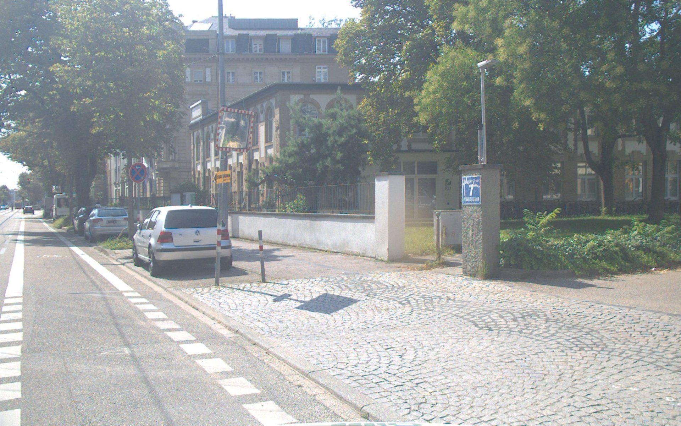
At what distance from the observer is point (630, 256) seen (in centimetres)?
1088

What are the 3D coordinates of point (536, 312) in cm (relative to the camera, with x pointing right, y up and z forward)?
(244, -126, 733)

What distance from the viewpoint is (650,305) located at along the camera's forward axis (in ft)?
24.9

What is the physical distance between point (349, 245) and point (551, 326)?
8.23 meters

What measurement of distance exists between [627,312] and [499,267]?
3.30 m

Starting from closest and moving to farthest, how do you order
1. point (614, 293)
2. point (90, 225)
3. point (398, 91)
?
point (614, 293), point (90, 225), point (398, 91)

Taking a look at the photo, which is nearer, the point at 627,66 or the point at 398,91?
the point at 627,66

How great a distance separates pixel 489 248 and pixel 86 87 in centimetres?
1567

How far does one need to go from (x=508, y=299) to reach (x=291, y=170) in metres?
19.5

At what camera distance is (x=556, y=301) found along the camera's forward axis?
316 inches

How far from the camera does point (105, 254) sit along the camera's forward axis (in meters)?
18.8

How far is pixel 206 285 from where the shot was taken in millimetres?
10493

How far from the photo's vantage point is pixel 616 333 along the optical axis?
627cm

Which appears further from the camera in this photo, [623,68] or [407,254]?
[623,68]

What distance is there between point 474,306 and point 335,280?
307 centimetres

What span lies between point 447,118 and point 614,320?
1402 centimetres

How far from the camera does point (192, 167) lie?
51.3 meters

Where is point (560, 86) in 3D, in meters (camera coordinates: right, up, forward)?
(5.94, 3.26, 15.87)

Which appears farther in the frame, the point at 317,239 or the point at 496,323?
the point at 317,239

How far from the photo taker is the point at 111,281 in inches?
451

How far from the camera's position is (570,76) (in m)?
15.1

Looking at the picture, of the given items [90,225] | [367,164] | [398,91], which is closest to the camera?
[90,225]

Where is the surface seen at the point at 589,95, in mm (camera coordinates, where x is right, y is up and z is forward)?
(6131, 2743, 14436)
